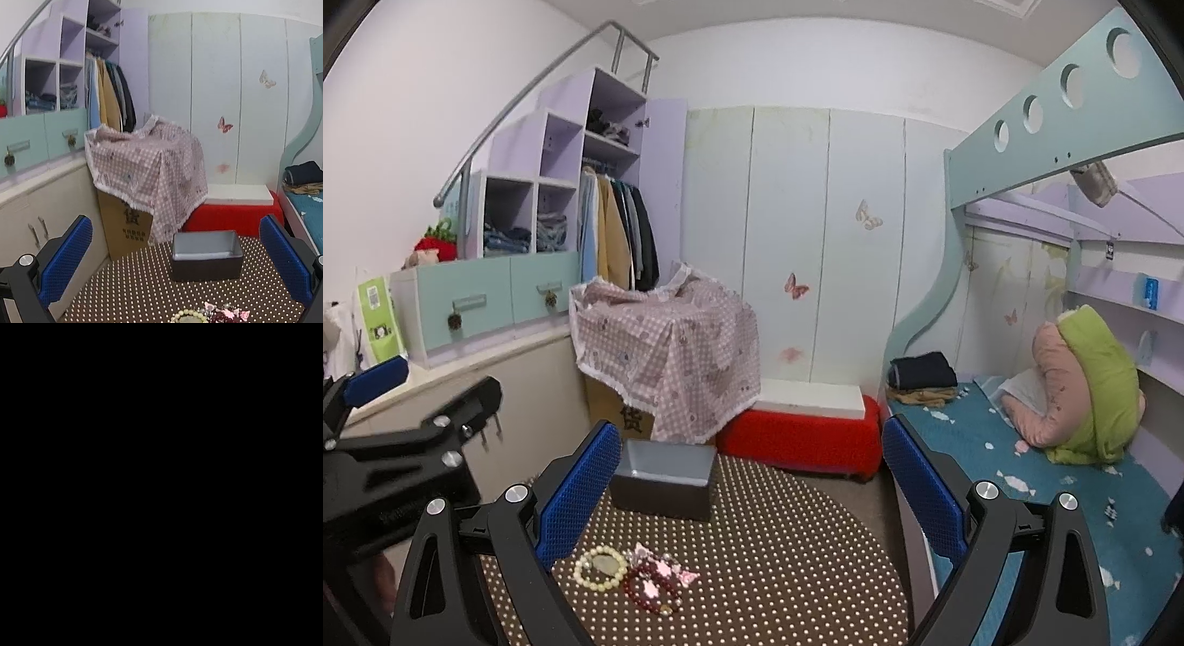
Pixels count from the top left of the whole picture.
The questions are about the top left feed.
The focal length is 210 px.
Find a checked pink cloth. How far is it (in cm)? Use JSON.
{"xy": [149, 165], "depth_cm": 101.2}
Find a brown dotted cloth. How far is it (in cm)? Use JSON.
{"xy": [126, 314], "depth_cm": 29.6}
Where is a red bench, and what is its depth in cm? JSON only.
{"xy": [230, 216], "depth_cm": 145.7}
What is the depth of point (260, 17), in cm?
137.6
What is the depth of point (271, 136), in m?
1.609
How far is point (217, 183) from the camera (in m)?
1.794
